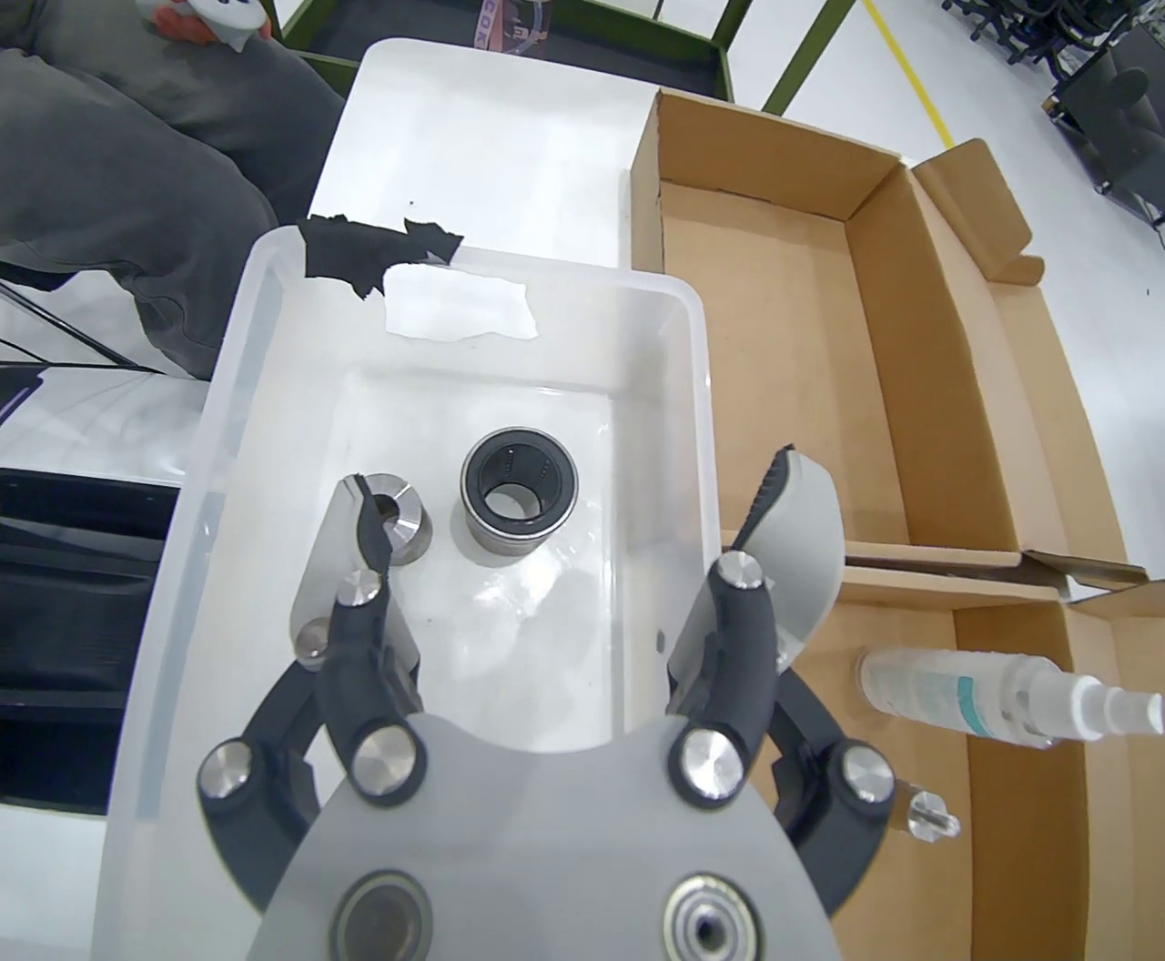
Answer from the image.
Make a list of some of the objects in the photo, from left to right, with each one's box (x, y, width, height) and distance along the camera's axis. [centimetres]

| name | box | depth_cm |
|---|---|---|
| translucent plastic bin | [94, 228, 625, 733] | 24.0 |
| small silver metal part | [198, 740, 54, 60] | 6.9 |
| small silver metal part | [351, 725, 66, 72] | 5.6 |
| small silver metal part | [365, 473, 67, 94] | 19.6 |
| silver metal cylinder | [460, 428, 118, 128] | 25.7 |
| cardboard box | [630, 91, 514, 492] | 34.9 |
| small silver metal part | [680, 728, 65, 73] | 5.5 |
| small silver metal part | [889, 780, 72, 63] | 19.2 |

